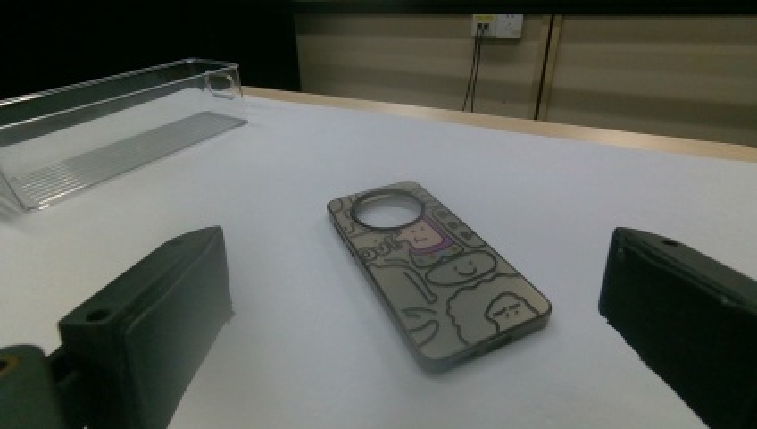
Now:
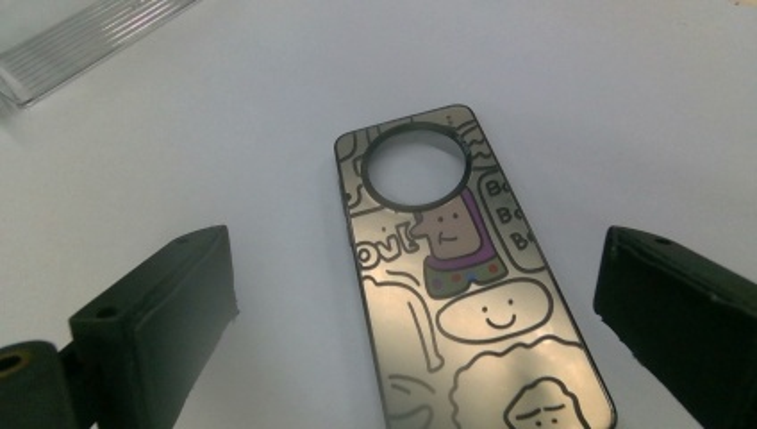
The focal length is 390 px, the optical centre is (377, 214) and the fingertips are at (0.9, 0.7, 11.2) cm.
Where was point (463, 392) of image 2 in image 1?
[455, 309]
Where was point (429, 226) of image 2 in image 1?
[406, 235]
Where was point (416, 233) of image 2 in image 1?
[399, 239]
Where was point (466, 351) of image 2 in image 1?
[450, 289]
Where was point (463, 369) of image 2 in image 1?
[451, 298]
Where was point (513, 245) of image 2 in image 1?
[463, 237]
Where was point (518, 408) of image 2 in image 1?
[493, 310]
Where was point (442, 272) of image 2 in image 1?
[422, 255]
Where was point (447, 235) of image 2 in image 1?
[419, 238]
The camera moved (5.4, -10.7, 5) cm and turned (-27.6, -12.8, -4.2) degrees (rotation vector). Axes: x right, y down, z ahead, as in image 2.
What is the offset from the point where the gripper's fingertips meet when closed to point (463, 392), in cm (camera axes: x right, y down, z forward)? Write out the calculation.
Match in image 1: (455, 309)
Lens distortion: small
Without the rotation = (455, 309) rotated by (27.6, 12.8, 4.2) degrees = (552, 126)
Shift in y = 126 - 392 = -266 px
Pixels from centre = 126 - 214 = -88 px
Depth = (focal length * move down - pixels from centre * move ahead) / shift = (390 * (-10.7) - (-88) * 5) / (-266) = (-4173 - (-440)) / (-266) = -3733 / (-266) = 14.0 cm
Right of the camera = (x - centre x) * depth / focal length = (463 - 377) * 14.0 / 390 = 3.1 cm
Down from the camera = (y - centre y) * depth / focal length = (392 - 214) * 14.0 / 390 = 6.4 cm
From the fingertips = (right, down, depth) - fingertips = (3.1, 6.4, 14.0) - (0.9, 0.7, 11.2) = (2.2, 5.7, 2.8) cm
If I closed now, would that point be between the fingertips? no
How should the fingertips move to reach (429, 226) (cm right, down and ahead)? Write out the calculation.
Match in image 1: (406, 235)
Lens distortion: small
Without the rotation = (406, 235) rotated by (27.6, 12.8, 4.2) degrees = (512, 38)
Shift in y = 38 - 226 = -188 px
Pixels from centre = 38 - 214 = -176 px
Depth = (focal length * move down - pixels from centre * move ahead) / shift = (390 * (-10.7) - (-176) * 5) / (-188) = (-4173 - (-880)) / (-188) = -3293 / (-188) = 17.5 cm
Right of the camera = (x - centre x) * depth / focal length = (429 - 377) * 17.5 / 390 = 2.3 cm
Down from the camera = (y - centre y) * depth / focal length = (226 - 214) * 17.5 / 390 = 0.5 cm
From the fingertips = (right, down, depth) - fingertips = (2.3, 0.5, 17.5) - (0.9, 0.7, 11.2) = (1.4, -0.2, 6.3) cm
If I closed now, would that point be between the fingertips? no
